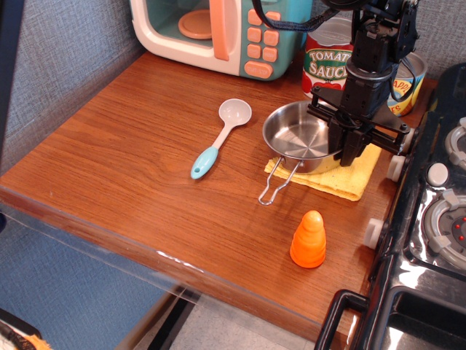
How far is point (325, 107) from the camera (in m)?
0.451
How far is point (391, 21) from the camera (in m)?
0.377
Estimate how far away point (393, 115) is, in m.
0.414
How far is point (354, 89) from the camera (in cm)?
40.2
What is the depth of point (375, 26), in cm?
37.0
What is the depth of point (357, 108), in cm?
41.1
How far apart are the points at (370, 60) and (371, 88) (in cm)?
2.6
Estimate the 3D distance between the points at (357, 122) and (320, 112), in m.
0.039
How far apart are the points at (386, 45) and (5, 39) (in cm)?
30.4
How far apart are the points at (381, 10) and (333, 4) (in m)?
0.044
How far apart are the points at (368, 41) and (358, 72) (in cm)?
2.7
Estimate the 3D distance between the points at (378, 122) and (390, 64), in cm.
5.2
